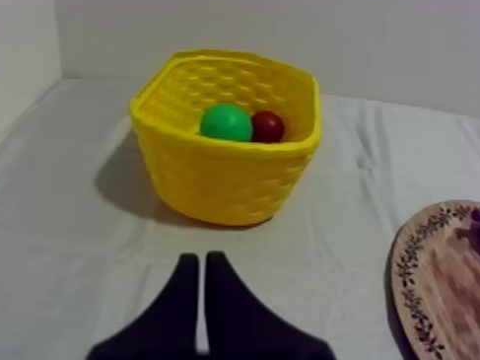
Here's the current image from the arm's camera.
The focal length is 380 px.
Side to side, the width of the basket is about 7in.
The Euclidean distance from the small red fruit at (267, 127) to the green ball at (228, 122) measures 2in.
